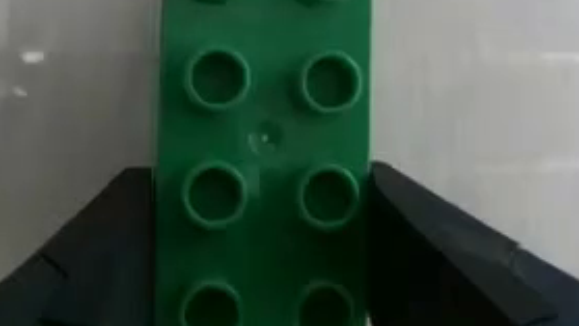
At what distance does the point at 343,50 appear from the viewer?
0.321 feet

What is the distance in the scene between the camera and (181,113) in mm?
92

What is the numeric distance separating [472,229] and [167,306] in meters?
0.040

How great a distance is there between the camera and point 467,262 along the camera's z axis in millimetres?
76

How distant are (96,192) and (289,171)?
0.113 feet

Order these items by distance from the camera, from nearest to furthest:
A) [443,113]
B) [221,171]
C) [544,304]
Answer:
[544,304] → [221,171] → [443,113]

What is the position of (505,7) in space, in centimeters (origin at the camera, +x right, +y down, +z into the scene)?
(4.0, -2.9, 12.9)

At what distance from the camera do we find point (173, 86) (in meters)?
0.092

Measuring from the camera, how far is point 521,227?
131 mm

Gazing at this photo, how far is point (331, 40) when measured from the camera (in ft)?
0.319

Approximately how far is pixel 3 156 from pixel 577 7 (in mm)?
109

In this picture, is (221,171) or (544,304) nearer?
(544,304)

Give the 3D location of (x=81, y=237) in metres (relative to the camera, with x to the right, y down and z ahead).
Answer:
(-0.024, 0.009, 0.078)

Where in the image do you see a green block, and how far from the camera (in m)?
[268, 136], 0.095 m

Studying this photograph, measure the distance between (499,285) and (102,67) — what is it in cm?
6.9

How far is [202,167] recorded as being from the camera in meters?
0.090

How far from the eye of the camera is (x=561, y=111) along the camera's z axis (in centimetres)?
13.3

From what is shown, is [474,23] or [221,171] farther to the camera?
[474,23]
